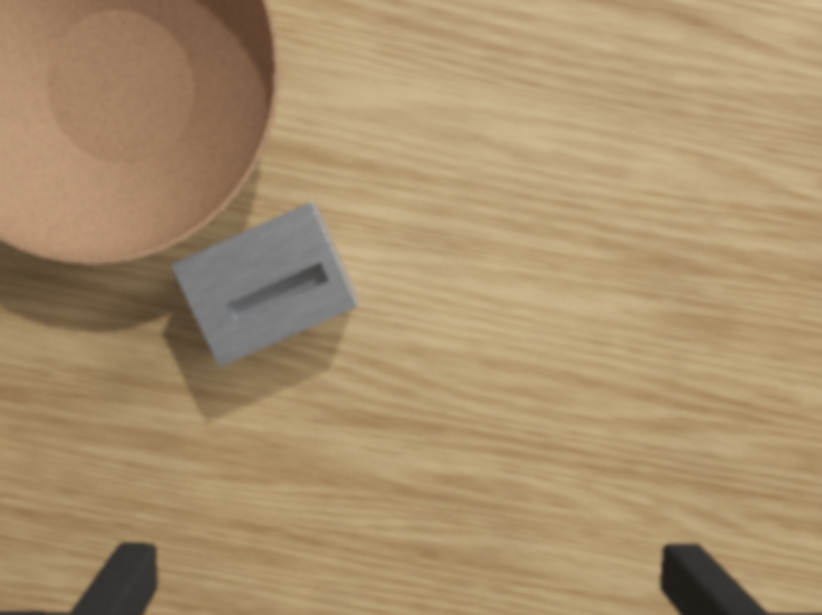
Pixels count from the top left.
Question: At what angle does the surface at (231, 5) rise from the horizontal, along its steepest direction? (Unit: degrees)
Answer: 44

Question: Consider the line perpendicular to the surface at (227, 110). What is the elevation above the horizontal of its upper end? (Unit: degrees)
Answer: 55

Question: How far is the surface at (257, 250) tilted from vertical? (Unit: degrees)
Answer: 90

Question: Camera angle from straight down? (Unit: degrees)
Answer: 7

